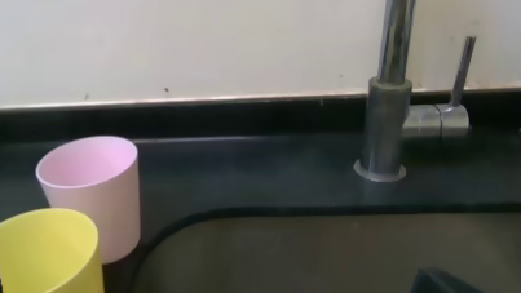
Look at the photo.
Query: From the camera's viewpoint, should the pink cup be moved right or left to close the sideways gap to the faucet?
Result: right
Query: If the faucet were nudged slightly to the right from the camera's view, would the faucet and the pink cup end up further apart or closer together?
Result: further apart
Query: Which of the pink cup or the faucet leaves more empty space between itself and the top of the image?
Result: the pink cup
